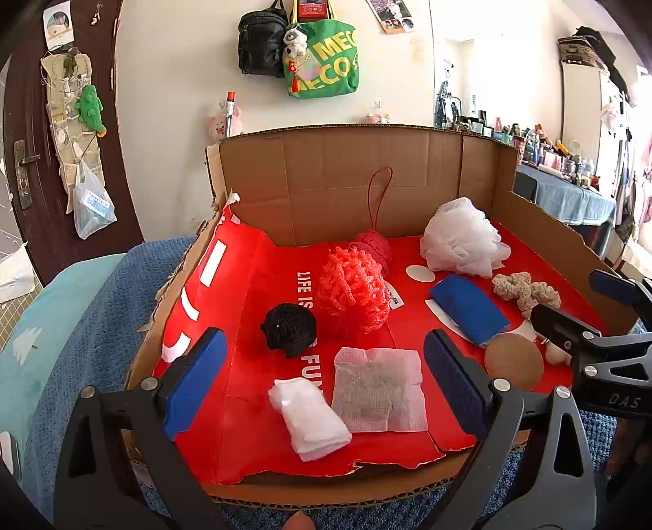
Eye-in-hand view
Between the white cloth near [318, 431] and the cardboard box near [300, 183], the one that lies farther from the camera is the cardboard box.
The real width of the red yarn ball near [351, 297] is roughly 2 inches.
The distance between the camera and the red yarn ball near [351, 297] comes out to 6 inches.
